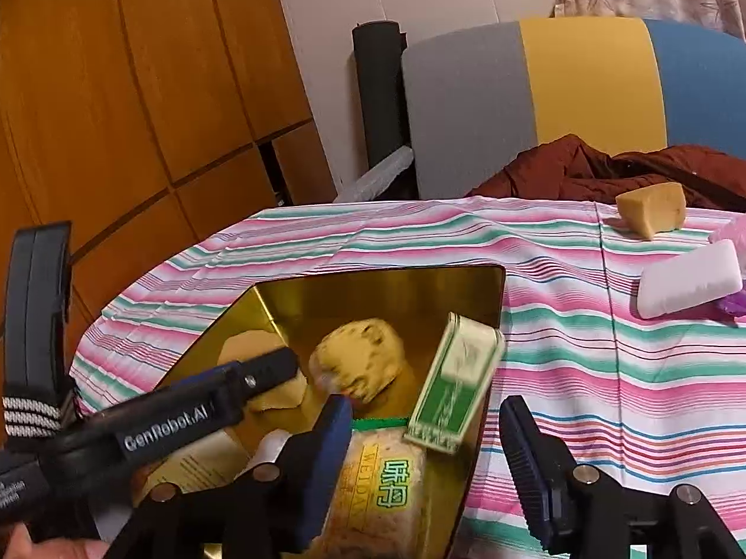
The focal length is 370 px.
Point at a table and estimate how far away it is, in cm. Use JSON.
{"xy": [692, 396], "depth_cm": 19.4}
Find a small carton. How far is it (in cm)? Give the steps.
Position in the image: (456, 390)
Edge pixels: (427, 375), (483, 397)
Size in the image = √((483 - 427)² + (397 - 375)²) = 60 px
Real size ≈ 3.3 cm
Depth = focal length · real size / size in the image = 370 · 3.3 / 60 = 20.4 cm
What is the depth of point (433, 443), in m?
0.197
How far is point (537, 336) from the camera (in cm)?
27.6
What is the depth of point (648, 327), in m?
0.260
